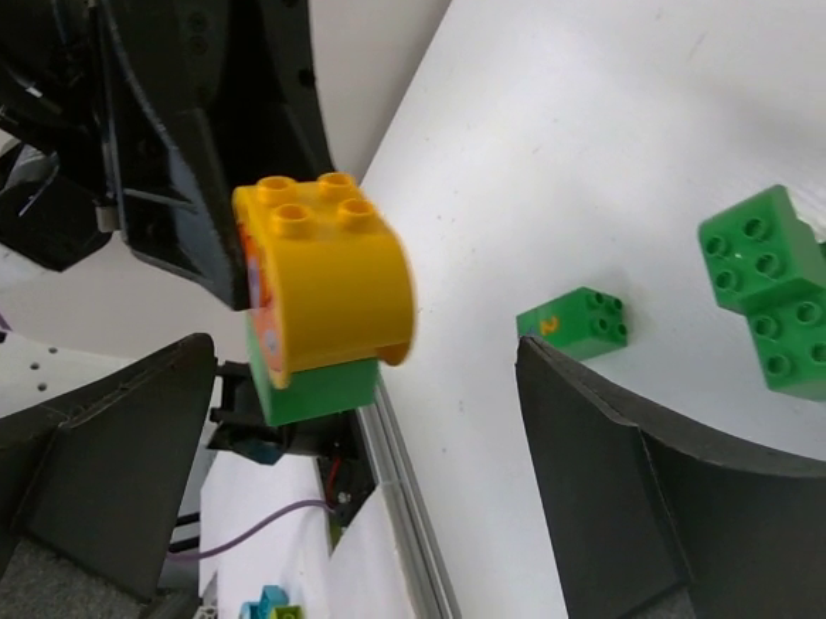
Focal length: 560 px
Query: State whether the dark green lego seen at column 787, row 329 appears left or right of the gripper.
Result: That's right.
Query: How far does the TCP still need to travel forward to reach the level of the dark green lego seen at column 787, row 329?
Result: 4.1 centimeters more.
